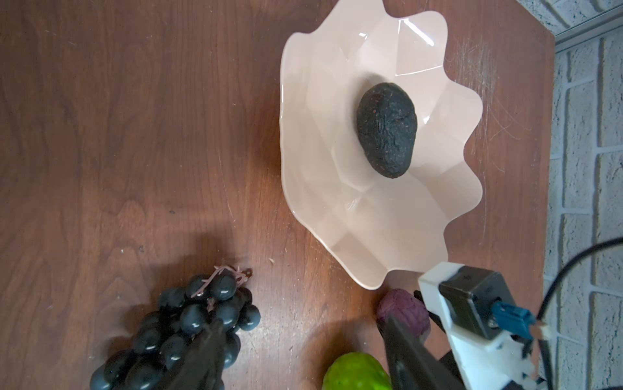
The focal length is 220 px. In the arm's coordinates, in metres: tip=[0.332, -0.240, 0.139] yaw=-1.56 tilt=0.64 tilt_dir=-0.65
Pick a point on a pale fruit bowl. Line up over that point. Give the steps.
Pale fruit bowl: pixel (377, 220)
Spot straight below the gripper: (248, 261)
Offset right in the picture ≈ 0.131 m
Offset up in the picture ≈ 0.035 m
Picture right, in the arm's axes = (cos(yaw), sin(yaw)) = (cos(-1.56), sin(-1.56)) = (0.011, -1.000)
Picture up, in the arm's axes = (-sin(yaw), cos(yaw)) = (1.000, 0.011)
Move = offset right · picture right + offset up · picture up = 0.131 · (0.011, -1.000) + 0.035 · (1.000, 0.011) = (0.036, -0.131) m
Goal = tip + move = (0.332, -0.240) + (0.036, -0.131) = (0.368, -0.371) m
Distance to move = √(0.036² + (-0.131)²) = 0.136 m
Lined up before moving (within 0.02 m)? 0.136 ≥ 0.02, so no
